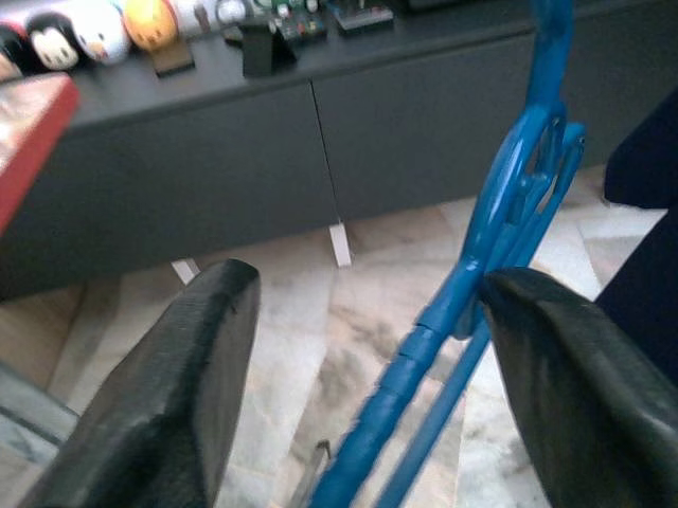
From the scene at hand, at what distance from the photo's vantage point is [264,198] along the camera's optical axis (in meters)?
0.852

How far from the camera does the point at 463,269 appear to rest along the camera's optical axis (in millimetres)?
118

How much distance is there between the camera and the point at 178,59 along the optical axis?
2.760 feet

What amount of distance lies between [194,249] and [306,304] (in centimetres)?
31.1

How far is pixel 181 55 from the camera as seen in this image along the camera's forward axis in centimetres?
85.7

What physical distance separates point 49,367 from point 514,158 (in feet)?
3.969

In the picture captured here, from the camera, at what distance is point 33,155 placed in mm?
308

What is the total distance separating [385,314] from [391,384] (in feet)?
3.030

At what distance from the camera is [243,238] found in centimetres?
90.2

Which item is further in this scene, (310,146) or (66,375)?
(66,375)

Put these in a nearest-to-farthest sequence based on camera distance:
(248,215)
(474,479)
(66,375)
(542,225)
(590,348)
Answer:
(590,348)
(542,225)
(474,479)
(248,215)
(66,375)

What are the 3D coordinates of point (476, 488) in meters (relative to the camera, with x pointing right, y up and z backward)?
(0.227, -0.401, -0.729)

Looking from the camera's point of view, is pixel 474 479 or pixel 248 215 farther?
pixel 248 215

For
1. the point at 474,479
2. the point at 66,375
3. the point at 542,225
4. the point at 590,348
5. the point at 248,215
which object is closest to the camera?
the point at 590,348

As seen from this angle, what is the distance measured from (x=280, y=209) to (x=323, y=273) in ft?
1.018

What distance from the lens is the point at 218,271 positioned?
0.086 metres

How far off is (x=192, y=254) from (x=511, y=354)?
0.893 metres

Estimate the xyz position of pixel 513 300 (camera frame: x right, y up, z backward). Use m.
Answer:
(0.034, -0.009, -0.085)

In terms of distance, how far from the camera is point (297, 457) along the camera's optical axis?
32.10 inches

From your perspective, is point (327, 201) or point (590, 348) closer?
point (590, 348)

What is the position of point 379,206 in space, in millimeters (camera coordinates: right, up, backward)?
(77, 100, -907)

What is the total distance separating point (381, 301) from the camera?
104.1cm

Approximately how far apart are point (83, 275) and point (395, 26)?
31.40 inches
